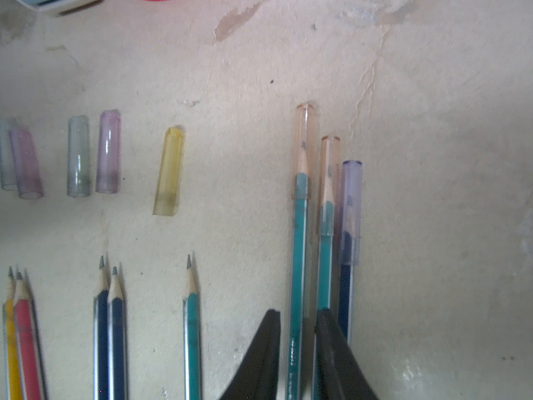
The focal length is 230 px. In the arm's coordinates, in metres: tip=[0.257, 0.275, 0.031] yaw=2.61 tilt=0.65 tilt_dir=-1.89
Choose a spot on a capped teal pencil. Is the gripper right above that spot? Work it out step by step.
Capped teal pencil: at (298, 259)
Where the gripper would land: (304, 314)
Error right in the image ≈ -0.003 m
Error up in the image ≈ 0.025 m
Image right, in the arm's axes = (cos(yaw), sin(yaw)) = (cos(2.61), sin(2.61)) = (-0.862, 0.507)
Image up, in the arm's axes = (-sin(yaw), cos(yaw)) = (-0.507, -0.862)
Move = error right × image right + error up × image up = -0.003 × (-0.862, 0.507) + 0.025 × (-0.507, -0.862) = (-0.010, -0.023) m
Goal = tip + move = (0.257, 0.275) + (-0.010, -0.023) = (0.247, 0.252) m
Distance to move = √((-0.010)² + (-0.023)²) = 0.025 m
Lined up (within 0.02 m)? 0.025 ≥ 0.02, so no
